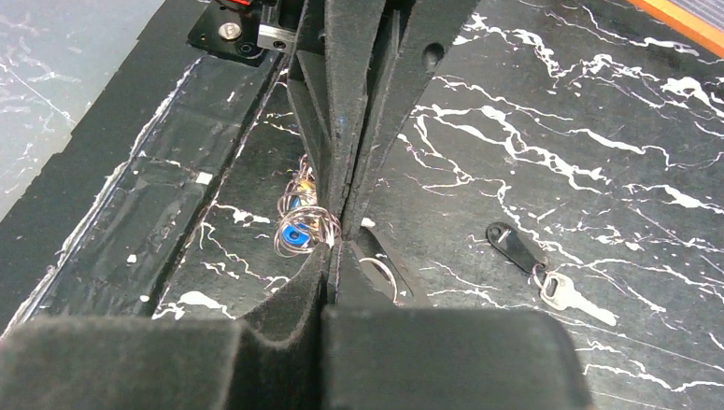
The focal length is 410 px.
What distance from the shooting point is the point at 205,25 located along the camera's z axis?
1.177 ft

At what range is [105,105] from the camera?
0.32 m

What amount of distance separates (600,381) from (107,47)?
0.46 m

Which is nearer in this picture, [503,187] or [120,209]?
[120,209]

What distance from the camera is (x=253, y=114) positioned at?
33.0 cm

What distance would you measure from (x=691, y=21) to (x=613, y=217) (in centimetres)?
22.6

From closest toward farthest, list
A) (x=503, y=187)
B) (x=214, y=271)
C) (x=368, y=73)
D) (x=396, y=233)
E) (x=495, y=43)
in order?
(x=368, y=73) → (x=214, y=271) → (x=396, y=233) → (x=503, y=187) → (x=495, y=43)

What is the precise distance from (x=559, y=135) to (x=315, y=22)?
26.1 cm

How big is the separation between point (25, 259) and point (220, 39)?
0.743 feet

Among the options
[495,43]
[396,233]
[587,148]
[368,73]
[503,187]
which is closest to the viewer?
[368,73]

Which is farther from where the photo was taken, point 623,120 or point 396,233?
point 623,120

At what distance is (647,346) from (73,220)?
1.313ft

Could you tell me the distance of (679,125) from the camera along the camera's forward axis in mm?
357

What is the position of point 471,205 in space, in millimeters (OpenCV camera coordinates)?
(82, 0, 307)

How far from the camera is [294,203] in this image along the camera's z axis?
296mm

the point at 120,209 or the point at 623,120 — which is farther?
the point at 623,120

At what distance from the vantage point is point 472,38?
38.4cm

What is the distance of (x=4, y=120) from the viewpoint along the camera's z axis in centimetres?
30.6

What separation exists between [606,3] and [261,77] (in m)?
0.36

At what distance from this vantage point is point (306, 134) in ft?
0.60

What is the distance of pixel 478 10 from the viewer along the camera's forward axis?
0.40 metres

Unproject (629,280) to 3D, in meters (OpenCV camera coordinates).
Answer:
(0.191, 0.054, 0.291)

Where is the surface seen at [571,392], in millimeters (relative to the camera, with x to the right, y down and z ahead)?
(16, 14, 30)
